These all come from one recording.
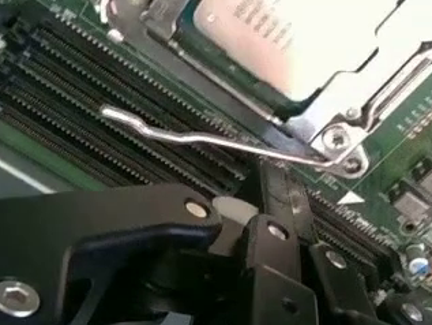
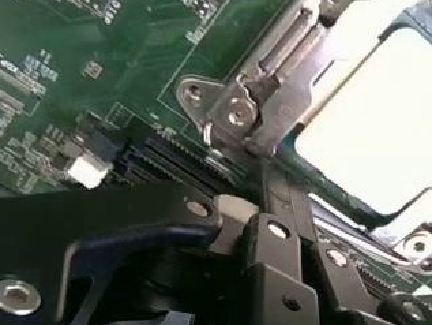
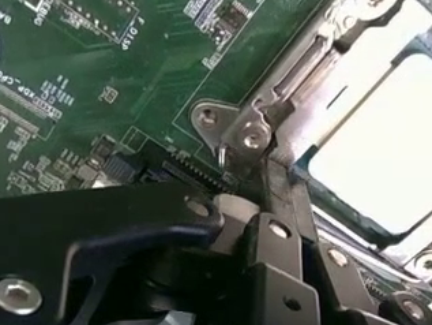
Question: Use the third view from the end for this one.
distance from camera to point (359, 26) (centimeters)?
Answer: 14.4

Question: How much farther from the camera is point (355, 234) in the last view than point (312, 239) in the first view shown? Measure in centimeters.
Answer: 3.5

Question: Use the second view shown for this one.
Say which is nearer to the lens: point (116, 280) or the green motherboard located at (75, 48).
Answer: point (116, 280)

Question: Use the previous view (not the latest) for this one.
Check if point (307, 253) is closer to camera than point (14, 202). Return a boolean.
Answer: false

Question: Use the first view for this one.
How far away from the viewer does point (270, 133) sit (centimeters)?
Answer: 16.6

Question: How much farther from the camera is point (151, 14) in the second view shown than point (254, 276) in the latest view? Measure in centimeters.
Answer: 4.9

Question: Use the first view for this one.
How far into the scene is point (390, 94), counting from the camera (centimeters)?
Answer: 15.5

